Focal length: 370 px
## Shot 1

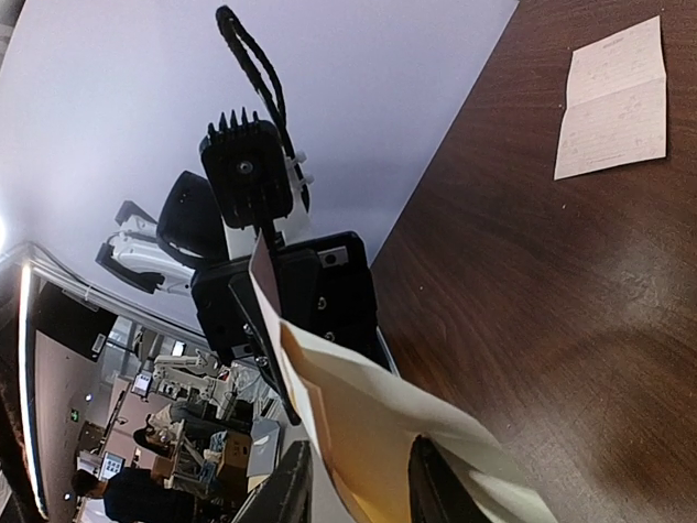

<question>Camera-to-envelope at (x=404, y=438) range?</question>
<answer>About 9.1 centimeters</answer>
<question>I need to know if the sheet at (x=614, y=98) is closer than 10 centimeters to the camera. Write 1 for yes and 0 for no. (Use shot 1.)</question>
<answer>0</answer>
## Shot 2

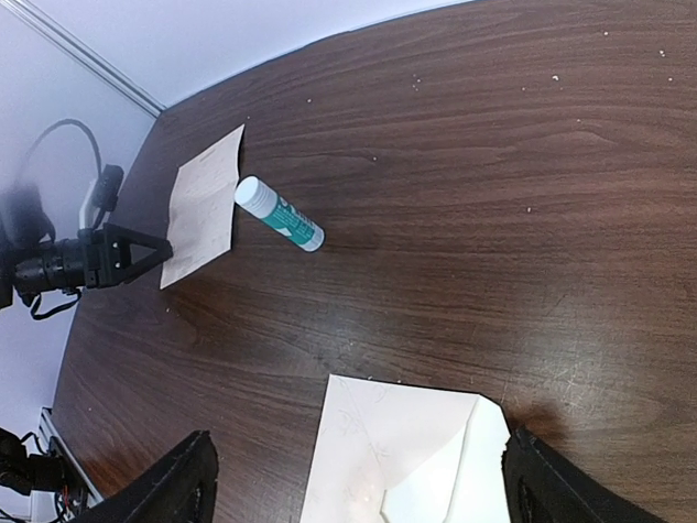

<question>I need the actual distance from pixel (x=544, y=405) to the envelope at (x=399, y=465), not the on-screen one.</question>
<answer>About 9.9 centimeters</answer>
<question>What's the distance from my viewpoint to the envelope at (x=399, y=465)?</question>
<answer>About 21.6 centimeters</answer>
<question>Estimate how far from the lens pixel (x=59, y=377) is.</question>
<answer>About 55.0 centimeters</answer>
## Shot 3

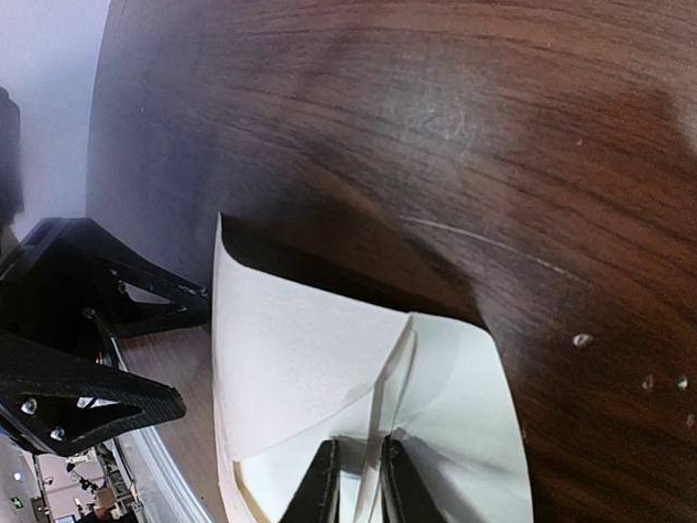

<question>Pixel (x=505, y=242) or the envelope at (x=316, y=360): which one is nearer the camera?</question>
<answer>Pixel (x=505, y=242)</answer>
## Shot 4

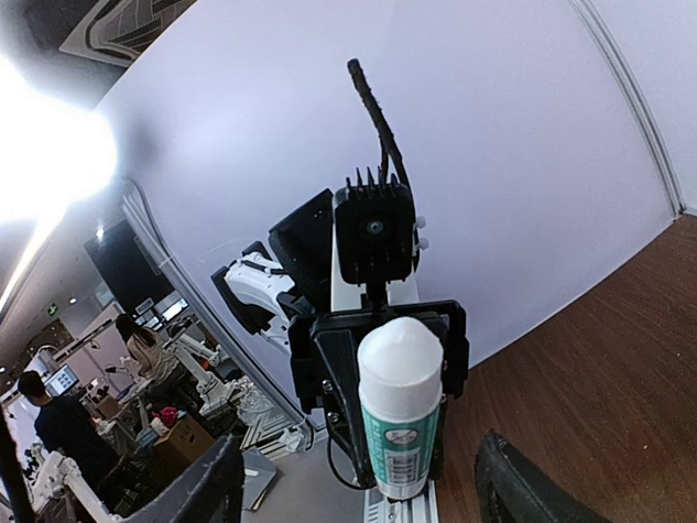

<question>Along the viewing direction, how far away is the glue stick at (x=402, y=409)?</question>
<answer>About 8.7 centimeters</answer>
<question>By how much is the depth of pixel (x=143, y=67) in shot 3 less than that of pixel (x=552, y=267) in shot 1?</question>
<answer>10.0 centimeters</answer>
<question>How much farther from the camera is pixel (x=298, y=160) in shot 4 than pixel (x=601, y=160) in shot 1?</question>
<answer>36.8 centimeters</answer>
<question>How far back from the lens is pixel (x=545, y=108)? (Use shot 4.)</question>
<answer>About 60.6 centimeters</answer>
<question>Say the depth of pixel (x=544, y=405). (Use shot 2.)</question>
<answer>About 18.9 centimeters</answer>
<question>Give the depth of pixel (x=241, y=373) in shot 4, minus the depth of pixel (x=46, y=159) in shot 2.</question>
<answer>79.1 centimeters</answer>
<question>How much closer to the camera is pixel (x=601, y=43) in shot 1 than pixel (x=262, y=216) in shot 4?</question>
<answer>36.6 centimeters</answer>
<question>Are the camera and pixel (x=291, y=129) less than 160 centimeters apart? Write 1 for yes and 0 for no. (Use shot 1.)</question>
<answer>1</answer>
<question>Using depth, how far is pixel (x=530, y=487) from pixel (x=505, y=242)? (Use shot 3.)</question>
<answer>About 5.5 centimeters</answer>
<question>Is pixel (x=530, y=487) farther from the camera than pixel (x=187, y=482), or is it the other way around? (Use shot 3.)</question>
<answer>Pixel (x=187, y=482)</answer>
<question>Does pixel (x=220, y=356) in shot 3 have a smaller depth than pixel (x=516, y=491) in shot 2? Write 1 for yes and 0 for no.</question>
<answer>0</answer>
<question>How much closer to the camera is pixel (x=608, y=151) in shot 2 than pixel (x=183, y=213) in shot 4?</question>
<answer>49.2 centimeters</answer>
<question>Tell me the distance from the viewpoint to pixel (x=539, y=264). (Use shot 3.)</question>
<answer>About 6.3 centimeters</answer>
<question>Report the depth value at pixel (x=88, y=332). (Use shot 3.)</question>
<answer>About 15.6 centimeters</answer>
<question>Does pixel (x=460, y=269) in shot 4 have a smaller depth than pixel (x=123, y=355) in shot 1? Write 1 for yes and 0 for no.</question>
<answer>1</answer>
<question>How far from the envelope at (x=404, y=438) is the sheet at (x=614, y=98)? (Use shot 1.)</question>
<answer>About 40.5 centimeters</answer>
